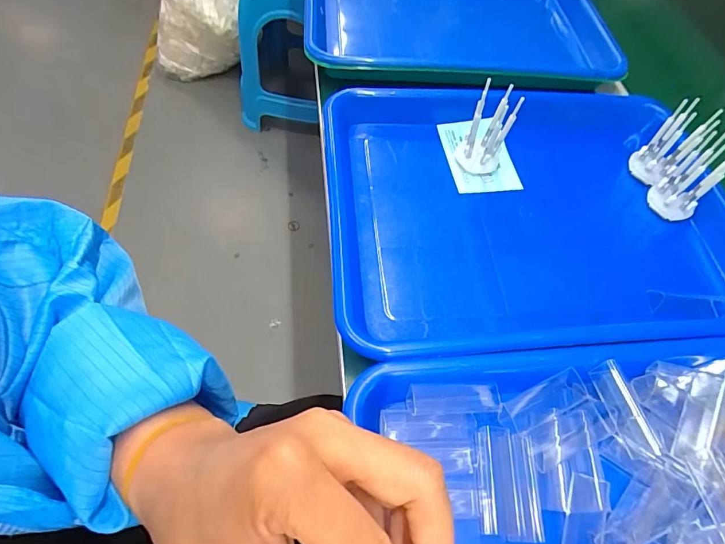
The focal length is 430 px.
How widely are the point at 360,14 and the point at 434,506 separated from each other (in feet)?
2.319

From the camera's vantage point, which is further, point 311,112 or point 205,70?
point 205,70

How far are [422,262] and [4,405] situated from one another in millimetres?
257

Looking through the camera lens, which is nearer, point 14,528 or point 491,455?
point 14,528

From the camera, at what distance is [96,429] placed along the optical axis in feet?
0.639

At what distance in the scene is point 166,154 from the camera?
5.115 ft

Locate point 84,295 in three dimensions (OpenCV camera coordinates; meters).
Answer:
(-0.159, 0.013, 0.259)

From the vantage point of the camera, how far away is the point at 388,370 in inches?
9.75

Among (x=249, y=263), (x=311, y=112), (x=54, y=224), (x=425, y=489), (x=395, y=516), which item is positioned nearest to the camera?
(x=425, y=489)

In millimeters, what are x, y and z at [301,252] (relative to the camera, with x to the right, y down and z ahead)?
(-181, -60, 1308)

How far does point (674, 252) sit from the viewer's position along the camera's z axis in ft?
1.134

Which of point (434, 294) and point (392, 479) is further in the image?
point (434, 294)

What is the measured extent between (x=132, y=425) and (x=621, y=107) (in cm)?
46.9

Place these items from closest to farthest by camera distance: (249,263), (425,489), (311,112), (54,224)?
(425,489), (54,224), (249,263), (311,112)

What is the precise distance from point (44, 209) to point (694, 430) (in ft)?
1.439

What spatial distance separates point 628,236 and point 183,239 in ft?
3.947

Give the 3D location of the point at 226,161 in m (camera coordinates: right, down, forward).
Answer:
(-0.467, -0.386, 1.521)

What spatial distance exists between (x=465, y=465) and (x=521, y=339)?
0.082 meters

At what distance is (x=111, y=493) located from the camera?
0.658 ft

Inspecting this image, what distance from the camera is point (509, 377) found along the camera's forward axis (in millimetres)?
253

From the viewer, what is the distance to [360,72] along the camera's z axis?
1.344 feet

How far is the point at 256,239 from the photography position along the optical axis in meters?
1.330

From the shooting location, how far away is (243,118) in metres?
1.593
